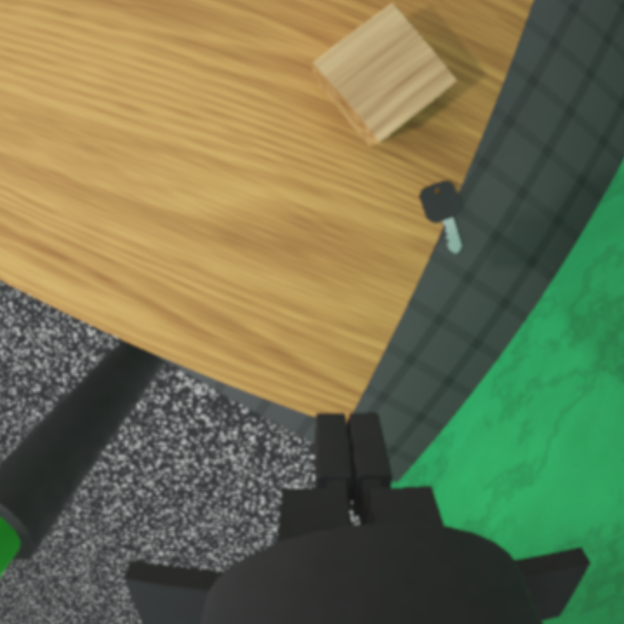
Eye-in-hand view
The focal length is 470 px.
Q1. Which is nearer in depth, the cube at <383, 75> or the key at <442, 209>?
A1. cube

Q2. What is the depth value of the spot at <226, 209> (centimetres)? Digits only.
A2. 28.6

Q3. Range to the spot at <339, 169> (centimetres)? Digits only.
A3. 27.8

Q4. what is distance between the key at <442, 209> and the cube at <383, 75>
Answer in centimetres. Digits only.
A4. 10.0

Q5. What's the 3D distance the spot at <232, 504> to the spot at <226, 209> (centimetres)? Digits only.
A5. 128.4

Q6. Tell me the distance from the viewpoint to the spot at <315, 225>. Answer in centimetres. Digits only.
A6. 28.9

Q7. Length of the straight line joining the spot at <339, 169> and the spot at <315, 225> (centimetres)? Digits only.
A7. 3.8

